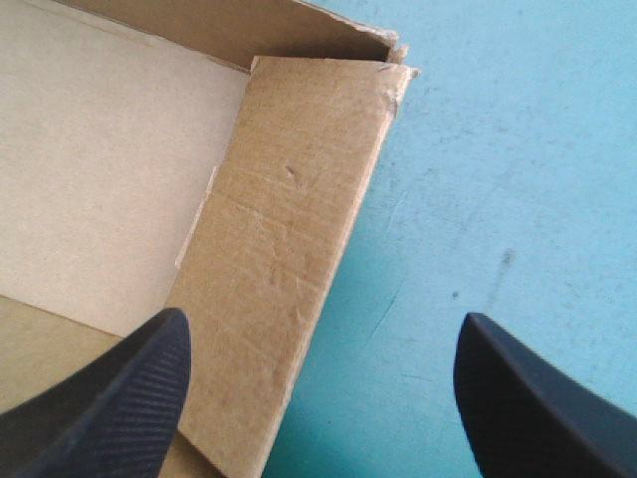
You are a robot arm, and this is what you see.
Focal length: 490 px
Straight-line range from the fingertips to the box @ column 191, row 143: 20 centimeters.
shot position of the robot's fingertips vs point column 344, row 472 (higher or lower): Higher.
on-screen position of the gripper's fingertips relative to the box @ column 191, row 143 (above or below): Below.
